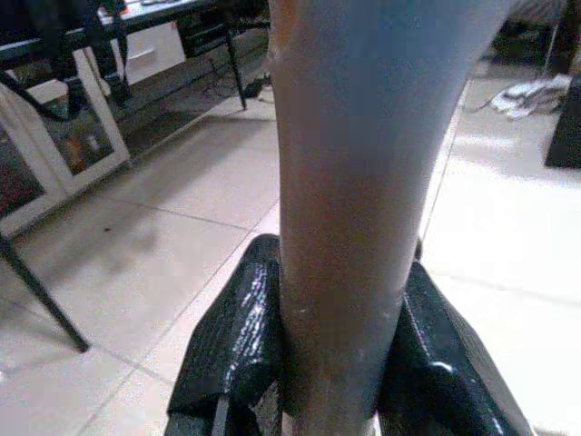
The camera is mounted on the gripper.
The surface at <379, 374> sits 63 millimeters from the camera.
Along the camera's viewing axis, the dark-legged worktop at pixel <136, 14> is 818 millimeters out.
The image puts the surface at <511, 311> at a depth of 812 millimeters.
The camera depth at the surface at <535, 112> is 1482 millimeters.
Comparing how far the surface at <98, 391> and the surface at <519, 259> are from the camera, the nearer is the surface at <98, 391>.
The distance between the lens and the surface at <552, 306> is 809 millimeters.
